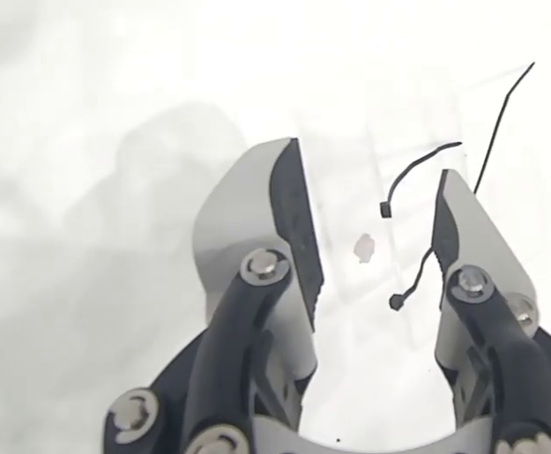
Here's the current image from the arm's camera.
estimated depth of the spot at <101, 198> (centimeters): 14
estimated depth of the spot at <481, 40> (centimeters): 19
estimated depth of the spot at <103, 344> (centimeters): 15
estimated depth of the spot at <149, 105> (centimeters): 13
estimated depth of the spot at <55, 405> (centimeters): 15
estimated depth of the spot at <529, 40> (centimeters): 21
